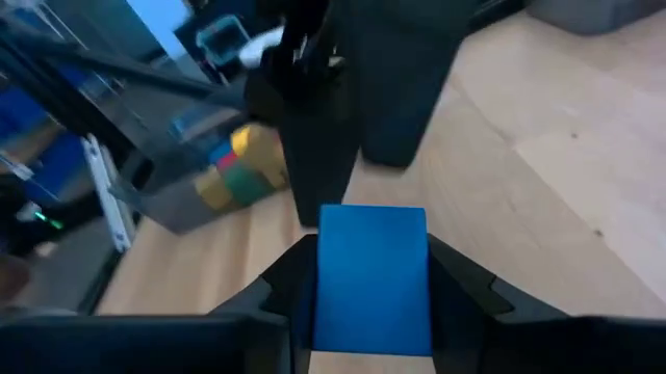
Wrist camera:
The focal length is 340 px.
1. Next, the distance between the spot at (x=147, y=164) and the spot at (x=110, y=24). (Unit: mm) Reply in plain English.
roughly 4581 mm
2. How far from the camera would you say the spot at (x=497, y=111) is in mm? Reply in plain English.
Maybe 286 mm.
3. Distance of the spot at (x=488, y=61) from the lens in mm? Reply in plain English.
Depth: 346 mm.
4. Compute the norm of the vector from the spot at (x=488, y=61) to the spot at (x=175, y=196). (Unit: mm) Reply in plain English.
The distance is about 352 mm.
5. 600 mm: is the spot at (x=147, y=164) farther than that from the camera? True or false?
false
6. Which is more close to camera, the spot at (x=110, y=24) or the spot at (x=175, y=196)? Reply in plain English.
The spot at (x=175, y=196) sits closer.
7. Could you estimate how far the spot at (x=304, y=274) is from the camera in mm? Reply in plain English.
Roughly 75 mm.
